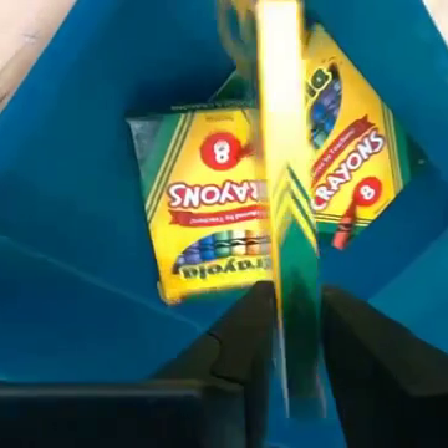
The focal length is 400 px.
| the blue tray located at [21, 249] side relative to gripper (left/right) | Left |
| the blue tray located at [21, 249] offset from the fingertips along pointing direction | 76 mm |
